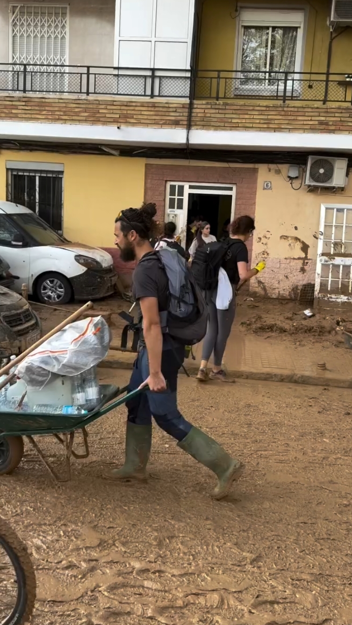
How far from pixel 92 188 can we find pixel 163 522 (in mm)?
10174

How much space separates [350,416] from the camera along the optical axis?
5.76 metres

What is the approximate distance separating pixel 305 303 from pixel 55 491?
924 cm

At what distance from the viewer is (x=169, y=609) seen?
274cm

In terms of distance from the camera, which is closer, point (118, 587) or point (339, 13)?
point (118, 587)

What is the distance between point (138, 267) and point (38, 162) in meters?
10.2

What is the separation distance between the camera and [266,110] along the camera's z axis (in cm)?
1136

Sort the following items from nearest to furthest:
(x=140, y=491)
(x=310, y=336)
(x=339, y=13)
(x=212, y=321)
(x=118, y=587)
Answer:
(x=118, y=587) → (x=140, y=491) → (x=212, y=321) → (x=310, y=336) → (x=339, y=13)

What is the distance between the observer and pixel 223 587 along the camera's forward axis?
9.56 feet

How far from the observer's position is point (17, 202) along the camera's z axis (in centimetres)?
1310

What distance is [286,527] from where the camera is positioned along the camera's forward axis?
3.52m

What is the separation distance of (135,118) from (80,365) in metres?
9.25

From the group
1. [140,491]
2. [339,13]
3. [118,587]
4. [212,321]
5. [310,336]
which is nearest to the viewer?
[118,587]

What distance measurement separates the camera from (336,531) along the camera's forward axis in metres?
3.50

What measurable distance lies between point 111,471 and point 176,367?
1.02 m

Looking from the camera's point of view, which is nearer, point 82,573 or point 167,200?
point 82,573

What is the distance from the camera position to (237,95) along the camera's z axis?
12.8 metres

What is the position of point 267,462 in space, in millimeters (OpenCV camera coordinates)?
(722, 1185, 4470)

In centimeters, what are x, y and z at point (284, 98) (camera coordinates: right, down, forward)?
(222, -438, 1154)

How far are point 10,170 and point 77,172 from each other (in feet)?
5.34

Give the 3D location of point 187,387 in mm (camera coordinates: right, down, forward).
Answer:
(126, 840, 6365)

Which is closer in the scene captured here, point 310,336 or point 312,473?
point 312,473

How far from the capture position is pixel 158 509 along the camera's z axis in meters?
3.63
